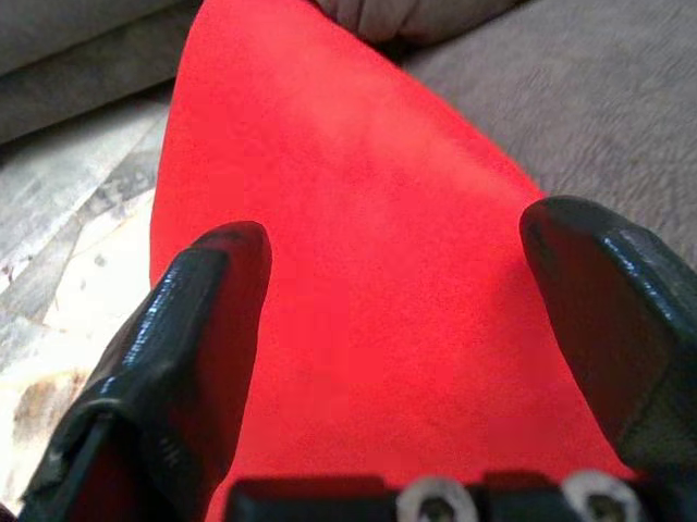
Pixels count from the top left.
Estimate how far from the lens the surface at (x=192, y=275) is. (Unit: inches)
I'd say 2.6 inches.
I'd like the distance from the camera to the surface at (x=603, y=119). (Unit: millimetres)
Estimated at 166 millimetres.
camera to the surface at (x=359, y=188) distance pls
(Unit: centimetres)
Depth: 14.3 centimetres.
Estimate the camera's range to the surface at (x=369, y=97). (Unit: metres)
It's 0.165 metres away.
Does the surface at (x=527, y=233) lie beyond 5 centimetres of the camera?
Yes.
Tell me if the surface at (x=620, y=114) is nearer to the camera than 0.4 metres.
Yes.
